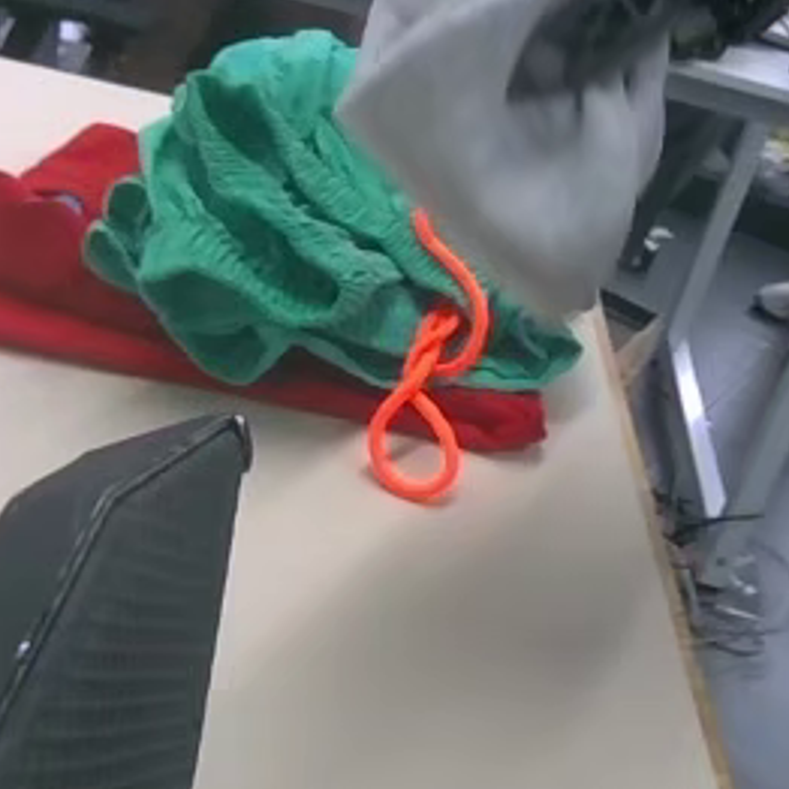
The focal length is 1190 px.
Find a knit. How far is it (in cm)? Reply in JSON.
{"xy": [260, 233], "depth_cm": 42.0}
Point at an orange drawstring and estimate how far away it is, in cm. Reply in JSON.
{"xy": [441, 323], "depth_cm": 44.9}
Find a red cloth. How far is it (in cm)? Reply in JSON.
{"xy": [31, 299], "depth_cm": 42.7}
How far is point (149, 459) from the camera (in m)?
0.083
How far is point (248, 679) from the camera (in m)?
0.304
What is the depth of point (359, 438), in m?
0.419
